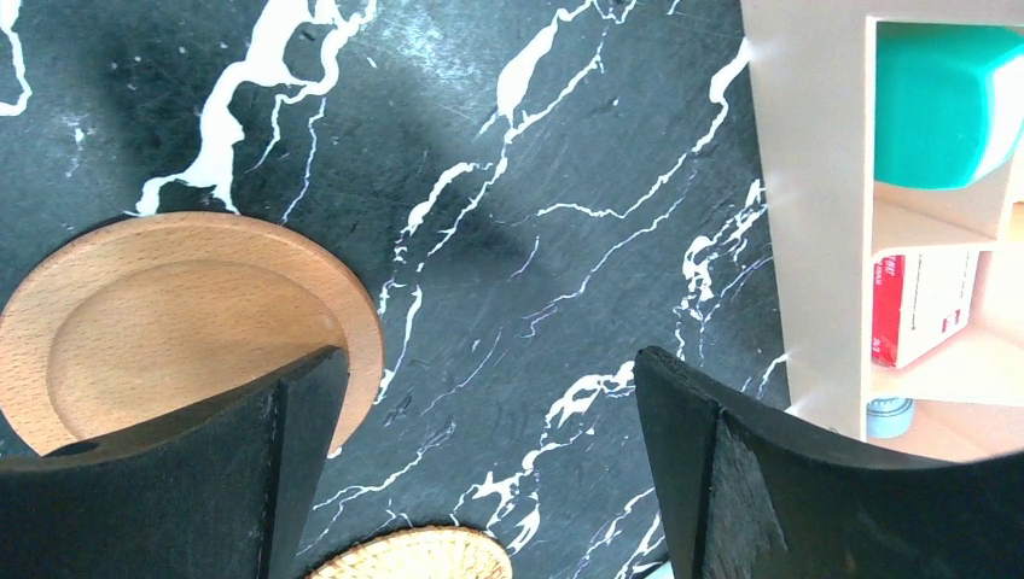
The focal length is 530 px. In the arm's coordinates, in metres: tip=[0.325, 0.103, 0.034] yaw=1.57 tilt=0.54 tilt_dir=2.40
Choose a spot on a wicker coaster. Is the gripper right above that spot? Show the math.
Wicker coaster: at (431, 551)
Going straight down, the gripper lands at: (459, 315)
Offset right in the image ≈ -0.018 m
Offset up in the image ≈ -0.106 m
Image right, in the arm's axes = (cos(yaw), sin(yaw)) = (cos(1.57), sin(1.57)) = (0.001, 1.000)
Image up, in the arm's axes = (-sin(yaw), cos(yaw)) = (-1.000, 0.001)
Move = offset right × image right + offset up × image up = -0.018 × (0.001, 1.000) + (-0.106) × (-1.000, 0.001) = (0.106, -0.018) m
Target = tip + move = (0.325, 0.103) + (0.106, -0.018) = (0.431, 0.085) m
Distance to move = √(0.106² + (-0.018)²) = 0.108 m
Lined up (within 0.02 m)? 0.108 ≥ 0.02, so no
